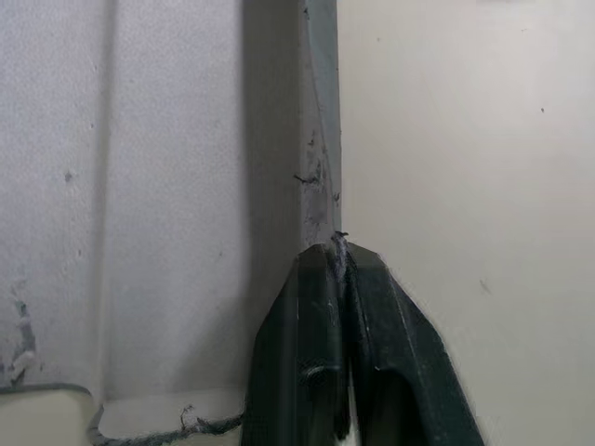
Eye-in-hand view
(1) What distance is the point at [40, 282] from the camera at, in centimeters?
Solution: roughly 10.2 centimeters
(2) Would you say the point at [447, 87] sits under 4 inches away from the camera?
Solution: no
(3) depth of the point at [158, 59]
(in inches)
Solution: roughly 4.8 inches
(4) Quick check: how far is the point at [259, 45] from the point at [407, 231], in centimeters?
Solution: roughly 7.9 centimeters
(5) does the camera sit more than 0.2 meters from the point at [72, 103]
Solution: no
